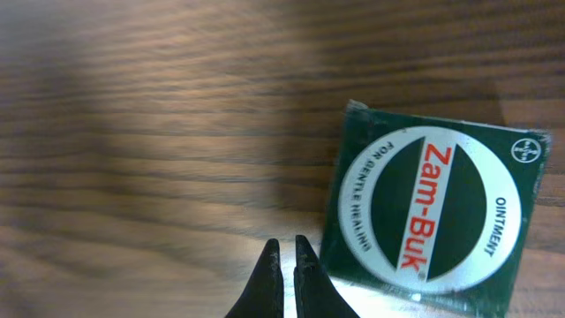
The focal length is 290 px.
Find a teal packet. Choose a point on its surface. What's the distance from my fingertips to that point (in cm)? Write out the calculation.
Where the fingertips would meet: at (279, 263), depth ≈ 9.5 cm
Teal packet: at (438, 177), depth ≈ 9.1 cm
Ahead = object depth − fingertip depth = 9.1 − 9.5 = -0.4 cm
Right of the fingertips ≈ 5.1 cm
Down from the fingertips ≈ -2.8 cm
Total distance = √(ahead² + right² + down²) = √((-0.4)² + 5.1² + (-2.8)²) = 5.8 cm
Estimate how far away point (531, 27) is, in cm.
10.9
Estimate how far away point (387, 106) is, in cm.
12.1
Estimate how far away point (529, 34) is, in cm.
10.9
